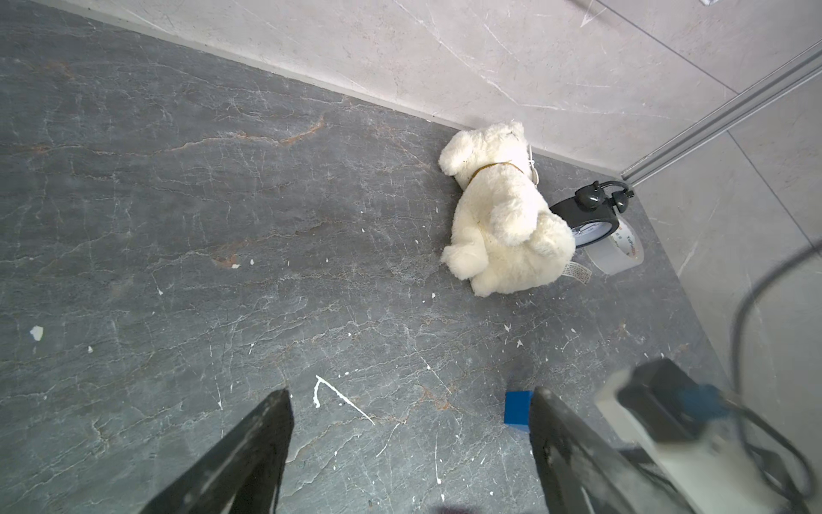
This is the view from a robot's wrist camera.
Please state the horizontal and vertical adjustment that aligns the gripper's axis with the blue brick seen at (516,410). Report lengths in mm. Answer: It's 120 millimetres right and 213 millimetres down.
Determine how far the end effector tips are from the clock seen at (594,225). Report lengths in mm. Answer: Around 435 millimetres, I'd say.
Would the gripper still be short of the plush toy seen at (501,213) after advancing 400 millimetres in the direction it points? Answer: No.
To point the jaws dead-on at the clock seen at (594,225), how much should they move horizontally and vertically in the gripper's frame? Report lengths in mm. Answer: It's 273 millimetres right and 80 millimetres down.
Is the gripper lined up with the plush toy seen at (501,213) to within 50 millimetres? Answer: No.
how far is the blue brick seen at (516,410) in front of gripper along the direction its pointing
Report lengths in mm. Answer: Something like 148 millimetres.
